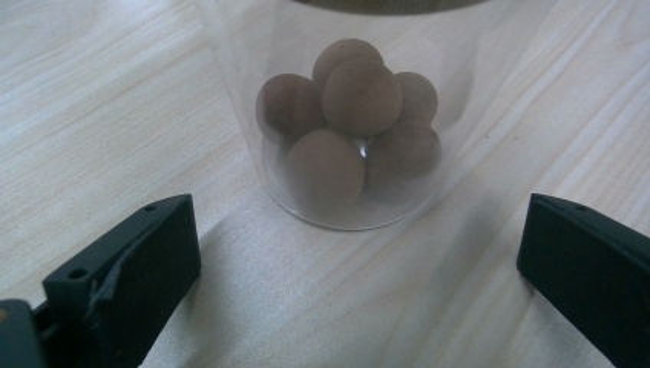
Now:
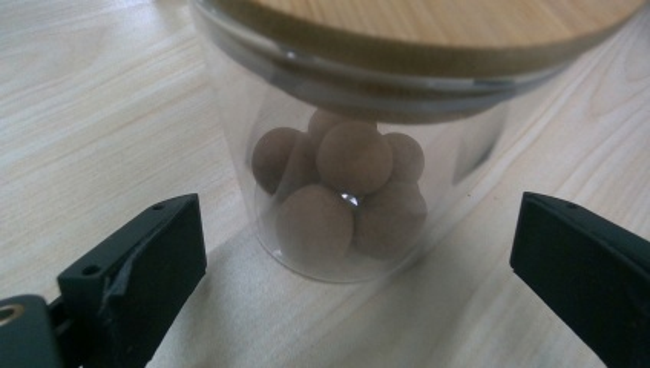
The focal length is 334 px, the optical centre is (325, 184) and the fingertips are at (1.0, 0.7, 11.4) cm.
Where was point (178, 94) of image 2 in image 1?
[178, 55]
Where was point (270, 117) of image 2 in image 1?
[272, 65]
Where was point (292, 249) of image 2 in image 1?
[302, 199]
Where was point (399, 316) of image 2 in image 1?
[417, 261]
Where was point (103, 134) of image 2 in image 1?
[106, 100]
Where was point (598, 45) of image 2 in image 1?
out of view
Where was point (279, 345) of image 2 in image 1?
[296, 293]
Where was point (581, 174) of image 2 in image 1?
[612, 106]
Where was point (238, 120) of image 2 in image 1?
[239, 73]
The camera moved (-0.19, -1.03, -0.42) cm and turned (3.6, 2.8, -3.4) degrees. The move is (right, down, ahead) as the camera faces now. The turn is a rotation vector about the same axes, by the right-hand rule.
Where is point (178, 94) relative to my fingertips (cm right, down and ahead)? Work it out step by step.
Match in image 1: (178, 55)
Lens distortion: small
Corrected for the turn = (178, 55) rotated by (-3.6, -2.8, 3.4) degrees = (169, 67)
Parallax in y = 67 - 94 = -27 px
Pixels from centre = 67 - 184 = -117 px
Depth = (focal length * move down - pixels from centre * move ahead) / parallax = (334 * (-1.03) - (-117) * (-0.42)) / (-27) = (-344.02 - 49.14) / (-27) = -393.16 / (-27) = 14.6 cm
Right of the camera = (x - centre x) * depth / focal length = (178 - 325) * 14.6 / 334 = -6.4 cm
Down from the camera = (y - centre y) * depth / focal length = (94 - 184) * 14.6 / 334 = -3.9 cm
From the fingertips = (right, down, depth) - fingertips = (-6.4, -3.9, 14.6) - (1.0, 0.7, 11.4) = (-7.4, -4.6, 3.2) cm
Between the fingers? no
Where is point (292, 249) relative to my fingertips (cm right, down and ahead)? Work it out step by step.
Match in image 1: (302, 199)
Lens distortion: small
Corrected for the turn = (302, 199) rotated by (-3.6, -2.8, 3.4) degrees = (284, 218)
Parallax in y = 218 - 249 = -31 px
Pixels from centre = 218 - 184 = 34 px
Depth = (focal length * move down - pixels from centre * move ahead) / parallax = (334 * (-1.03) - 34 * (-0.42)) / (-31) = (-344.02 - (-14.28)) / (-31) = -329.74 / (-31) = 10.6 cm
Right of the camera = (x - centre x) * depth / focal length = (292 - 325) * 10.6 / 334 = -1.0 cm
Down from the camera = (y - centre y) * depth / focal length = (249 - 184) * 10.6 / 334 = 2.1 cm
From the fingertips = (right, down, depth) - fingertips = (-1.0, 2.1, 10.6) - (1.0, 0.7, 11.4) = (-2.0, 1.4, -0.8) cm
Between the fingers? maybe
